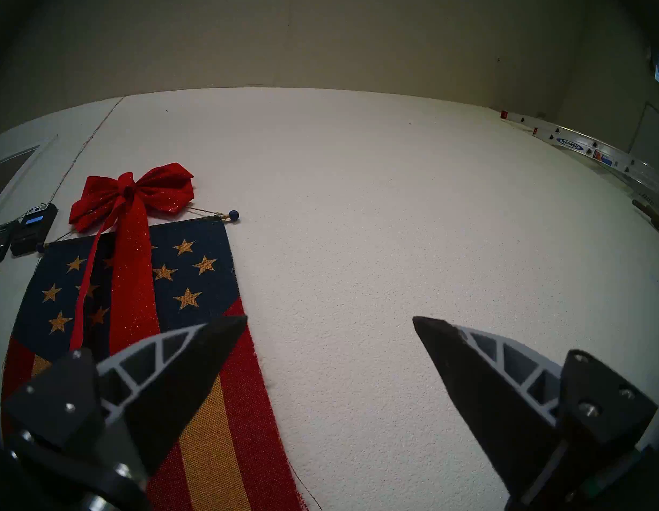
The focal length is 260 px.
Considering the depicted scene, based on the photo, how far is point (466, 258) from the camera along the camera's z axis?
0.50 m

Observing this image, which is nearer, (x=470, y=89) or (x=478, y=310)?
(x=478, y=310)

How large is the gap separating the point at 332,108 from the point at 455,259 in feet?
3.62

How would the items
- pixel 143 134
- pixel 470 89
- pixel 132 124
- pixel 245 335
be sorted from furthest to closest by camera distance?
1. pixel 470 89
2. pixel 132 124
3. pixel 143 134
4. pixel 245 335

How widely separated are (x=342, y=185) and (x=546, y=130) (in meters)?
2.06

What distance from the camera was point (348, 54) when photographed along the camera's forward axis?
1.54 m

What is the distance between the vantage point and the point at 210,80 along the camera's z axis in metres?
1.34

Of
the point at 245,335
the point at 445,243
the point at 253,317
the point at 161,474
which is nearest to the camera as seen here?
the point at 161,474

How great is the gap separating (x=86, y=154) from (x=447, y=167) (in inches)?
45.23

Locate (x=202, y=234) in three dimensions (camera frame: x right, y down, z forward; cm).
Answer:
(-22.0, -3.6, 44.1)

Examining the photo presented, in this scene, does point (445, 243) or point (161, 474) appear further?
point (445, 243)

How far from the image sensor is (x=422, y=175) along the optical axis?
2.523 ft

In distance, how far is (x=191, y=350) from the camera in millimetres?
76

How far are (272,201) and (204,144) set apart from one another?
38.6cm

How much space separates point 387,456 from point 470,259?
0.39 meters

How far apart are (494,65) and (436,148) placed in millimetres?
1947

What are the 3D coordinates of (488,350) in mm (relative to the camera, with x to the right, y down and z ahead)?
(49, 29, 76)

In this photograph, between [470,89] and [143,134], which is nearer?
[143,134]

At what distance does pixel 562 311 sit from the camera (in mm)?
421

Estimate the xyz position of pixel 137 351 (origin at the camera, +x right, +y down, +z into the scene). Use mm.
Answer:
(-55, 28, 68)

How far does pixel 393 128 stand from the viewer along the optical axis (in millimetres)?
1132

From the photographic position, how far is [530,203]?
0.75 m

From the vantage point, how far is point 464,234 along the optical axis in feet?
1.84
